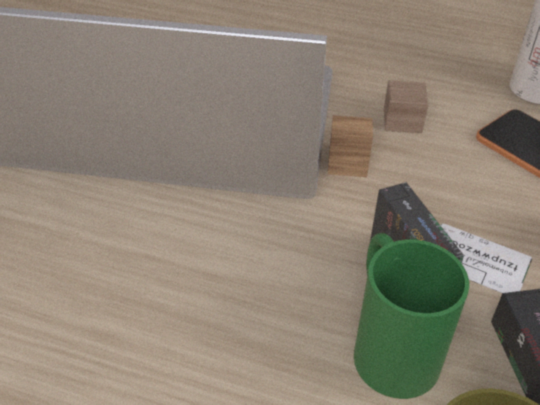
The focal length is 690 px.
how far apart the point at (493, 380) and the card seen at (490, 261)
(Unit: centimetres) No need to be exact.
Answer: about 12cm
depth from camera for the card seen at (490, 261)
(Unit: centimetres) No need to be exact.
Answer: about 62cm
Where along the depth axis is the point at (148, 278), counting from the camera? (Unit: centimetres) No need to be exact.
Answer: about 60cm
